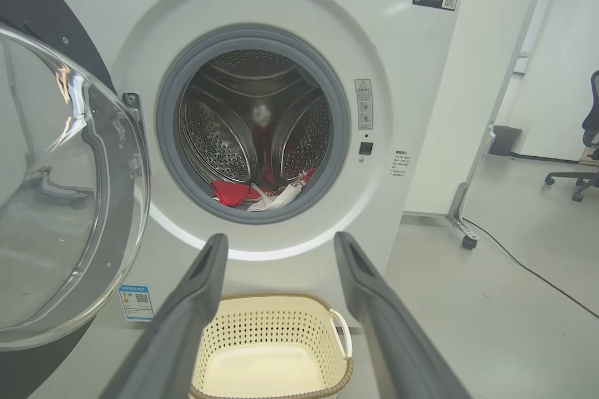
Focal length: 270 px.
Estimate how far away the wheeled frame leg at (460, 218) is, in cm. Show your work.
True size ≈ 24.4 cm
Opposite edges: (455, 194), (467, 249)
Apparent size = sqrt((467 - 455)^2 + (249 - 194)^2) = 56 px
Depth = focal length * true size / apparent size = 270 * 24.4 / 56 = 117.6 cm
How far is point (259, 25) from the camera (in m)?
0.397
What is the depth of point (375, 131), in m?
0.465
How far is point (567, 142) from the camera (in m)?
2.622
